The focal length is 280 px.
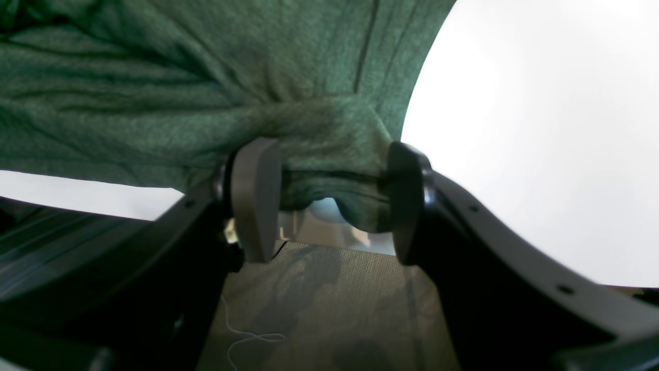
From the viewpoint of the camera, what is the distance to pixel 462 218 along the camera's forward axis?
74mm

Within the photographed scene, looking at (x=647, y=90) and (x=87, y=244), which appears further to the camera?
(x=87, y=244)

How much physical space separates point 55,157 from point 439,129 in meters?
0.220

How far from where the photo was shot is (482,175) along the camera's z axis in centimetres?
16.9

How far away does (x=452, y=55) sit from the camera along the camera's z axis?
5.96 inches

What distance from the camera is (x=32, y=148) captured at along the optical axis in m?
0.155

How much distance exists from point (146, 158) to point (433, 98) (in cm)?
15.9

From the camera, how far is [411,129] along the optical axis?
0.161 meters

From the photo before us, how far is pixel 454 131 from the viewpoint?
0.162m

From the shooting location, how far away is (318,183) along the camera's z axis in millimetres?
149

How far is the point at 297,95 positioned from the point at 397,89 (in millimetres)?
54

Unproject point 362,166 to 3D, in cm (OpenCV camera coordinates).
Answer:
(1.7, -1.0, 14.7)

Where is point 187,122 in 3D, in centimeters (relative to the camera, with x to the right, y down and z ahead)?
(-6.9, -3.0, 13.6)

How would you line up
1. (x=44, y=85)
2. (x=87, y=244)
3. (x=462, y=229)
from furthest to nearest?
(x=87, y=244), (x=44, y=85), (x=462, y=229)

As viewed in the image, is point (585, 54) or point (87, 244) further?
point (87, 244)

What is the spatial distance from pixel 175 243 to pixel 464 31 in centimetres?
16.5

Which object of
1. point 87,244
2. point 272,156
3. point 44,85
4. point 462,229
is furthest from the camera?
point 87,244

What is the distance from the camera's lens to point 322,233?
0.566ft

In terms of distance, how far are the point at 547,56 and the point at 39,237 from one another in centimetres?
42.3

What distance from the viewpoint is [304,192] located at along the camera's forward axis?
5.87 inches

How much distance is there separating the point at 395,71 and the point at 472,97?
0.047 meters

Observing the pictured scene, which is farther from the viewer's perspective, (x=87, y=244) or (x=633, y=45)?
(x=87, y=244)

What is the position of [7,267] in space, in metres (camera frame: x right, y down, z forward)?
(-0.268, 0.068, 0.229)
